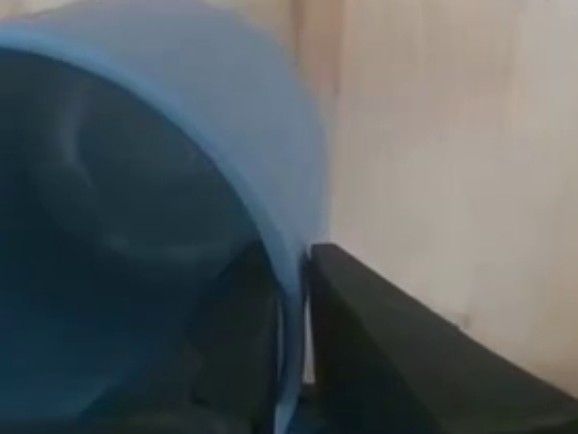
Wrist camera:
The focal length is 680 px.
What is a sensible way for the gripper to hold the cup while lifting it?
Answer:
Pinch its rim firmly but gently
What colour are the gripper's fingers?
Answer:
Black
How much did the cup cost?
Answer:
The photo can't tell
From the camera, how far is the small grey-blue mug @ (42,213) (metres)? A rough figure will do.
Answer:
0.15 m.
